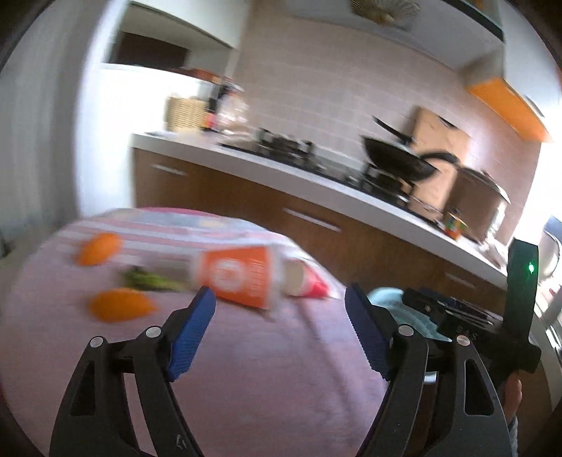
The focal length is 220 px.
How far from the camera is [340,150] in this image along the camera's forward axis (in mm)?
983

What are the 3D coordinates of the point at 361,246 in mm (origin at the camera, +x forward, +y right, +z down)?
(545, 214, 37)

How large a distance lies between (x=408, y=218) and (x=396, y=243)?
0.071 metres

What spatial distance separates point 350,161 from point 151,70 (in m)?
0.960

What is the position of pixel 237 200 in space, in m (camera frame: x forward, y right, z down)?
(0.595, -0.122, -0.090)

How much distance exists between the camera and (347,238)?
0.548 metres

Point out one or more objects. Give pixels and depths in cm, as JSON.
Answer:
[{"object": "black wok", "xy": [397, 162], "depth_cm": 57.8}, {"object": "pink cloth", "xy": [246, 352], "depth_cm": 22.6}, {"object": "orange paper cup", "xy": [234, 276], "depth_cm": 26.5}, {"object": "red paper cup", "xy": [309, 281], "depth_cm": 30.0}, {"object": "green scrap", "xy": [151, 280], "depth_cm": 24.7}, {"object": "light blue waste basket", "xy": [386, 297], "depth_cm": 48.9}]

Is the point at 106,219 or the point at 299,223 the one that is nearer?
the point at 106,219

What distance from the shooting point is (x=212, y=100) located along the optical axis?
33.26 inches

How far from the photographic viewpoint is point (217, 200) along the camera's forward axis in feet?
2.020

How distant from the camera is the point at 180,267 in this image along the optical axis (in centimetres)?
30.3

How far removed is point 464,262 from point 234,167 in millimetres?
698

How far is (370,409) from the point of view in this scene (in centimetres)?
18.2

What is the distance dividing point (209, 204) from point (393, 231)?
20.66 inches

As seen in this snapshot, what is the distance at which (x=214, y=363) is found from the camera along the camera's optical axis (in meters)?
0.200

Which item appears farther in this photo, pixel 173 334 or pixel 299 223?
pixel 299 223

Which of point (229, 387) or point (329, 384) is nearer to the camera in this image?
point (229, 387)

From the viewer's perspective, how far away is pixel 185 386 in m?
0.164
